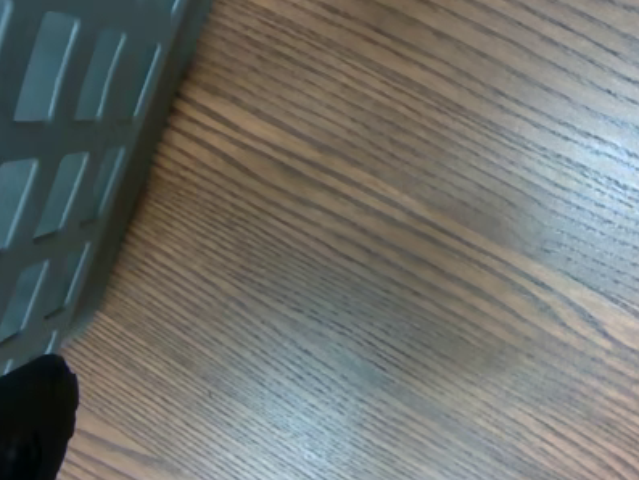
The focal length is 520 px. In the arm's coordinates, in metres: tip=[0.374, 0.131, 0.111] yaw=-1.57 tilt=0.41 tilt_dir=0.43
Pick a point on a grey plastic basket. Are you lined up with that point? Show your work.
Grey plastic basket: pixel (20, 13)
Spot straight below the gripper: (402, 262)
Offset right in the image: about -0.072 m
Offset up in the image: about 0.070 m
Image right, in the arm's axes = (cos(yaw), sin(yaw)) = (cos(-1.57), sin(-1.57)) = (0.001, -1.000)
Image up, in the arm's axes = (-sin(yaw), cos(yaw)) = (1.000, 0.001)
Move = offset right * image right + offset up * image up = -0.072 * (0.001, -1.000) + 0.070 * (1.000, 0.001) = (0.070, 0.072) m
Target = tip + move = (0.374, 0.131) + (0.070, 0.072) = (0.444, 0.203) m
Length of the move = sqrt(0.070^2 + 0.072^2) = 0.100 m
Lined up (within 0.02 m)? 0.100 >= 0.02, so no
